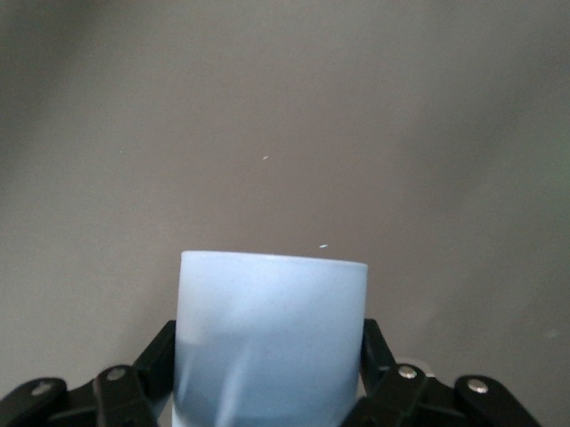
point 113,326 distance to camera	54 cm
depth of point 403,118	48 cm
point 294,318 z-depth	11 cm
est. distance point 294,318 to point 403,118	44 cm
